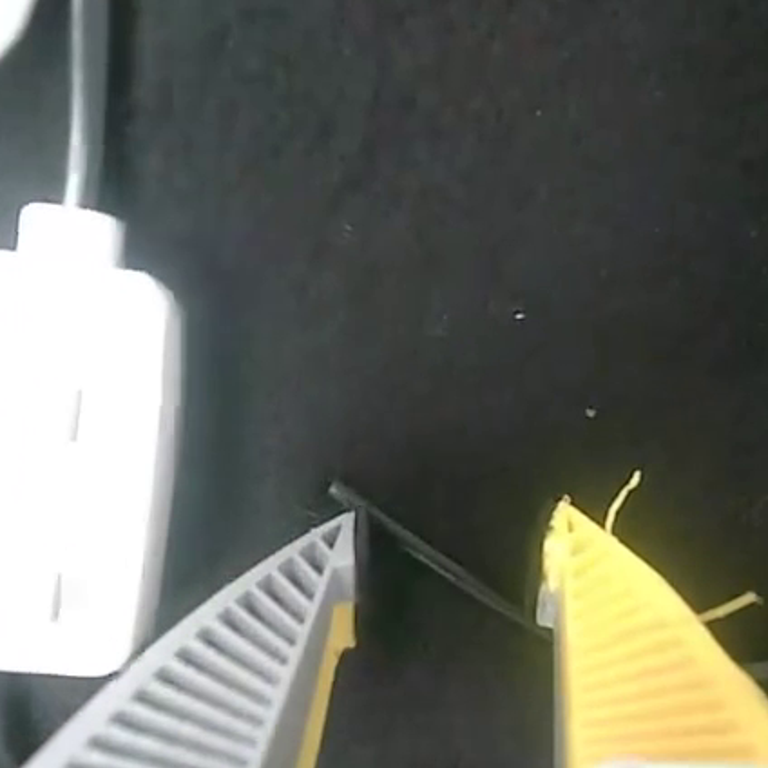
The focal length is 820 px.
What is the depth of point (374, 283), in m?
0.12
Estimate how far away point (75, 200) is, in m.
0.11
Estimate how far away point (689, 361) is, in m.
0.12
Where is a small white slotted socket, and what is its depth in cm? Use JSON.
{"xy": [35, 379], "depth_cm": 9.6}
